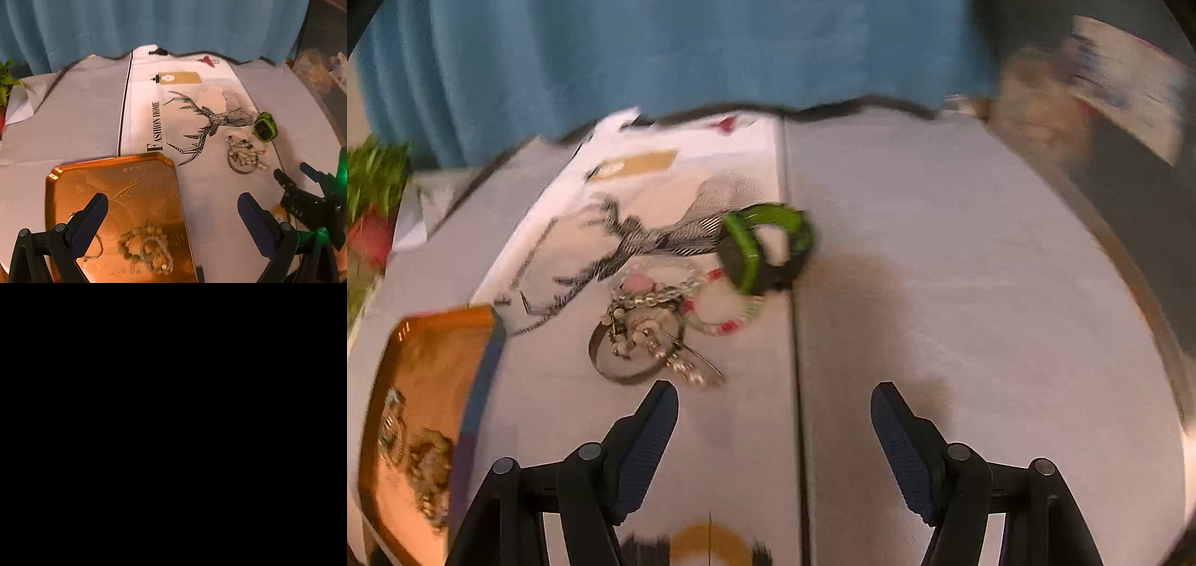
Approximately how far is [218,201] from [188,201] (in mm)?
49

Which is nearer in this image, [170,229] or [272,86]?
[170,229]

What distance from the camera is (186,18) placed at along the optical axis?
32.8cm

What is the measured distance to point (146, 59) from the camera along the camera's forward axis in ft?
1.476

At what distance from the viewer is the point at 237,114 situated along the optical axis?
0.331m

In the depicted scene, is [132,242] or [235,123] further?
[235,123]

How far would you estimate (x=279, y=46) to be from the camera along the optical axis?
0.392m

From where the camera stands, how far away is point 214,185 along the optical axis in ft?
0.803

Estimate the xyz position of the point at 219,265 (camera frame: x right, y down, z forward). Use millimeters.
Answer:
(72, 190, 174)

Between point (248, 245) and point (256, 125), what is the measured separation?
9.17 inches

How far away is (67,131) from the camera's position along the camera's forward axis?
301mm

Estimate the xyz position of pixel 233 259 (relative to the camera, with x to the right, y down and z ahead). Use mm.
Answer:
(96, 184, 178)

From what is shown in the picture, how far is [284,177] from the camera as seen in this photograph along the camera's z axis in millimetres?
193

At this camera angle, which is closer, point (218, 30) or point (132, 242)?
point (132, 242)

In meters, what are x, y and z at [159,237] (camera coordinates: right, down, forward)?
(-0.021, 0.141, 0.196)

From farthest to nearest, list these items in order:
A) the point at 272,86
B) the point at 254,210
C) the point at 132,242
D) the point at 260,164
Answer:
the point at 272,86 > the point at 260,164 > the point at 132,242 > the point at 254,210

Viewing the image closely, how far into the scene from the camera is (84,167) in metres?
0.253

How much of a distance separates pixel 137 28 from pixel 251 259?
0.650m

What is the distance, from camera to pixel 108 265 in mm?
168

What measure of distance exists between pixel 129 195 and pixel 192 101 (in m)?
0.241

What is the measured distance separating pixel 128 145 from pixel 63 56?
0.439 meters

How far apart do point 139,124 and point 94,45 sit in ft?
1.235

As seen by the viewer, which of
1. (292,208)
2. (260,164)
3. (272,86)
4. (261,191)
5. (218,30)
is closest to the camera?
(292,208)
